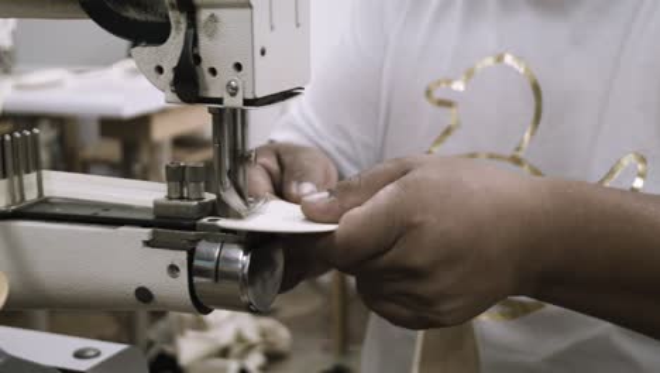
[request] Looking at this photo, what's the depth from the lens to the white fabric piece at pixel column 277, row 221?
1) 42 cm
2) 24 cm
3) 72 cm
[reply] 3
